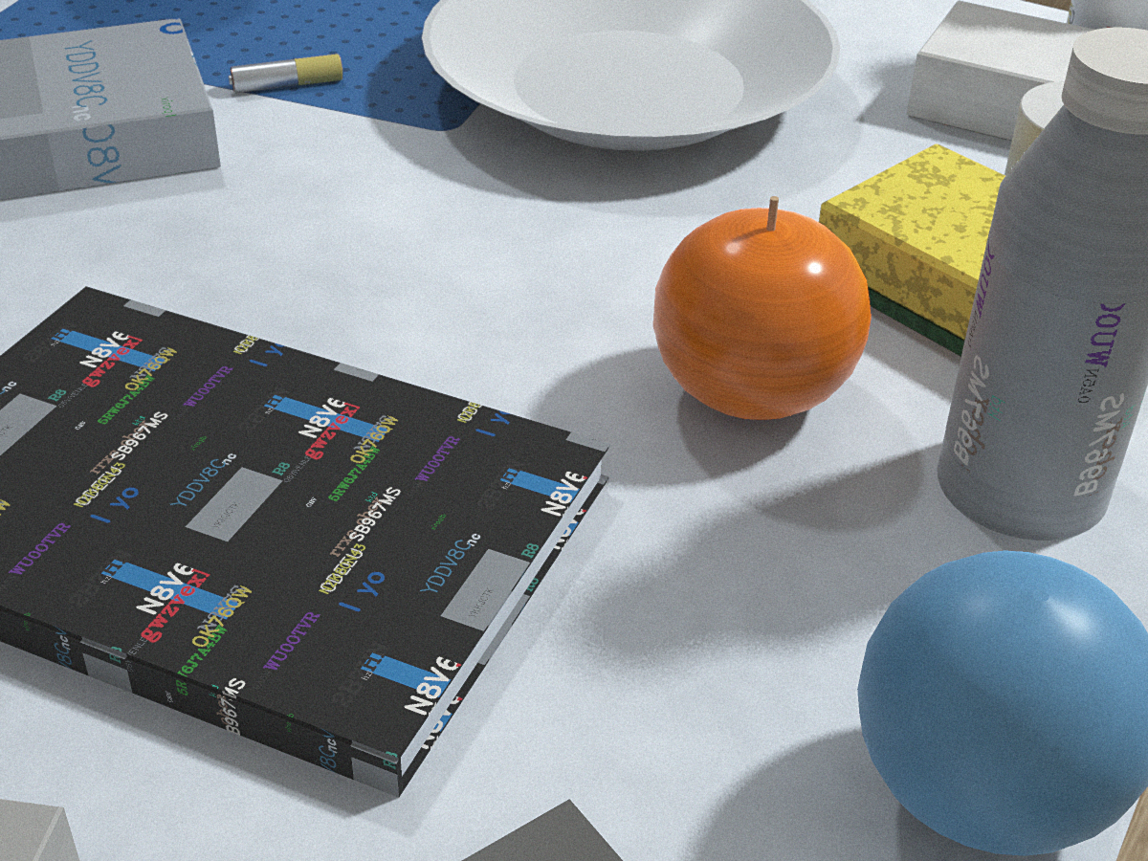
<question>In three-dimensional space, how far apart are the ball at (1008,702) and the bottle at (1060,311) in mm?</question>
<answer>118</answer>
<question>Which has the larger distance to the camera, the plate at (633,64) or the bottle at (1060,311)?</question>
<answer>plate</answer>
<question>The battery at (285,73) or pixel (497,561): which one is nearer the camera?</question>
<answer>pixel (497,561)</answer>
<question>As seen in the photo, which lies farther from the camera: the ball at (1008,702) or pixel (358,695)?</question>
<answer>pixel (358,695)</answer>
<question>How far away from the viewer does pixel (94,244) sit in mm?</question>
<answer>548</answer>
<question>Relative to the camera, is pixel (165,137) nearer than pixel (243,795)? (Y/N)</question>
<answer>N.</answer>
